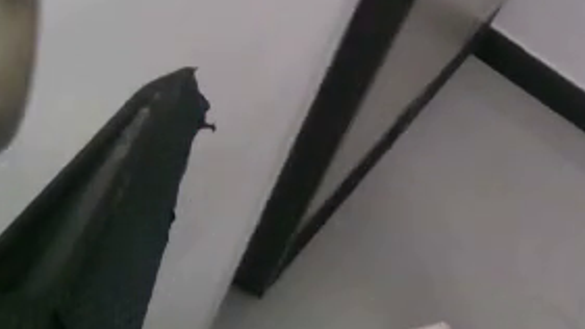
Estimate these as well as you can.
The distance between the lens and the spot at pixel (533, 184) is 44.1 inches.
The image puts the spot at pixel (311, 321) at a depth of 35.5 inches.
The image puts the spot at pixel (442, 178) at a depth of 42.7 inches.
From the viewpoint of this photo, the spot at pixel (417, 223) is 40.5 inches away.
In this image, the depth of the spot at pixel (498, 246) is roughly 41.0 inches.
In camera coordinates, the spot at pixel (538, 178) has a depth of 44.4 inches.
